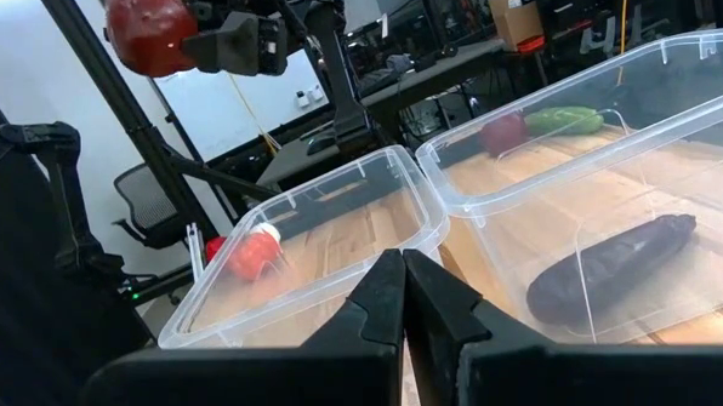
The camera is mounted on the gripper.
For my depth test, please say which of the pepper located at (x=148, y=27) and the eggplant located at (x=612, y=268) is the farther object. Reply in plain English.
Of the pair the pepper located at (x=148, y=27) and the eggplant located at (x=612, y=268), the one farther out is the pepper.

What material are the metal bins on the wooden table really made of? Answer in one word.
Plastic

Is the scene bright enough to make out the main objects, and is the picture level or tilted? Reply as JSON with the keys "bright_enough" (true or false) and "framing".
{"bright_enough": true, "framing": "tilted"}

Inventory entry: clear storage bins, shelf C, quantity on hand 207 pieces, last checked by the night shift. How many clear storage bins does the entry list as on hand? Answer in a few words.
207 pieces

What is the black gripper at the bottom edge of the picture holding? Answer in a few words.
Nothing, its jaws are empty

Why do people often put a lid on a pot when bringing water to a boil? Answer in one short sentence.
The lid keeps heat in, so the water boils sooner.

